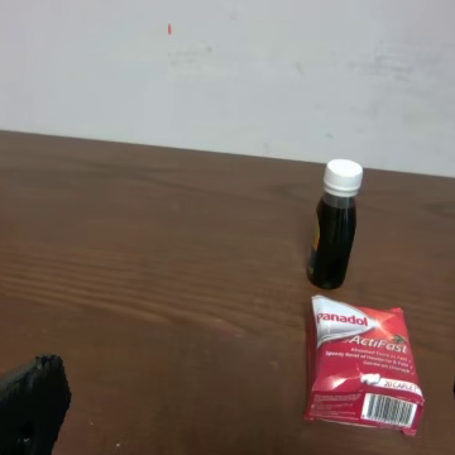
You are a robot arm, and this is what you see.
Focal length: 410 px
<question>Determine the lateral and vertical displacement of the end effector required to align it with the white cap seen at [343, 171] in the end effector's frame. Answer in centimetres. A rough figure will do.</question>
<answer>right 7 cm, down 3 cm</answer>
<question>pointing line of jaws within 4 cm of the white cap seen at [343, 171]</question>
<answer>nope</answer>
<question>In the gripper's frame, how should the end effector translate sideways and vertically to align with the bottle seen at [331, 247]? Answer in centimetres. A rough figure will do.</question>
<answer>right 7 cm, down 9 cm</answer>
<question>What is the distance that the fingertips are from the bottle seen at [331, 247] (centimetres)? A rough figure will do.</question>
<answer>26 cm</answer>
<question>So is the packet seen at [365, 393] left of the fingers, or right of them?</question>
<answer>right</answer>
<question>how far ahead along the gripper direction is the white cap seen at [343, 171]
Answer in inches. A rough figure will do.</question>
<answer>9 in</answer>
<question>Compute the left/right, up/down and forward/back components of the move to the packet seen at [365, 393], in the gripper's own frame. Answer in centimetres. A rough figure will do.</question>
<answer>right 7 cm, down 13 cm, forward 11 cm</answer>
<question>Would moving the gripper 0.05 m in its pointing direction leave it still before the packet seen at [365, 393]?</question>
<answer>yep</answer>
